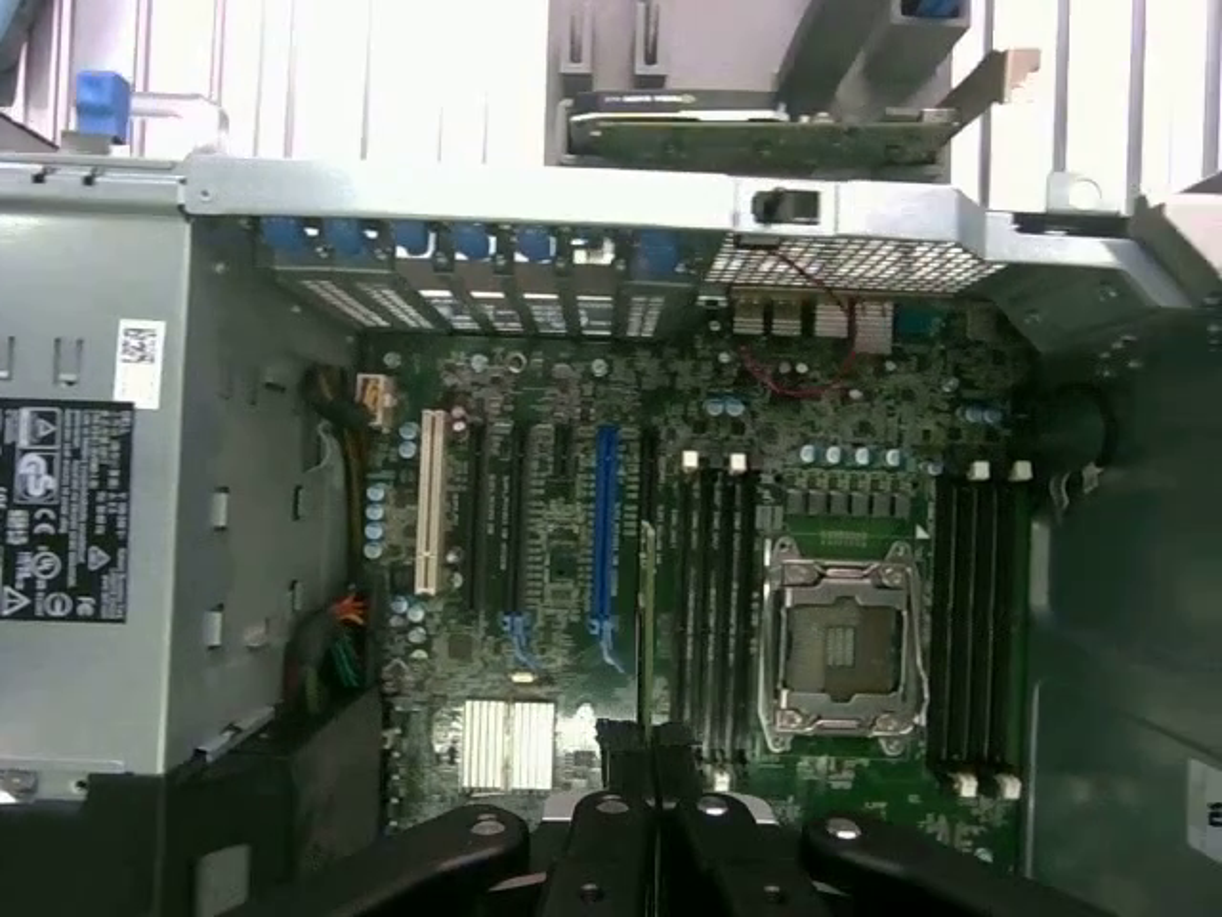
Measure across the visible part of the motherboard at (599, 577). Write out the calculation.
Actual size ≈ 31.7 cm
Edges: (367, 573), (1024, 585)
Apparent size = √((1024 - 367)² + (585 - 573)²) = 657 px
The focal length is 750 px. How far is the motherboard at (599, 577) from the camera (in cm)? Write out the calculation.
Distance = focal length · actual size / apparent size = 750 · 31.7 / 657 = 36.2 cm
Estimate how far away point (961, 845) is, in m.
0.361
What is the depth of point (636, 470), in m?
0.363
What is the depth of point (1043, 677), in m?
0.350
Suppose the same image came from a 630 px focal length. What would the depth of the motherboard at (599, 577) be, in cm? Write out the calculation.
Distance = focal length · actual size / apparent size = 630 · 31.7 / 657 = 30.4 cm
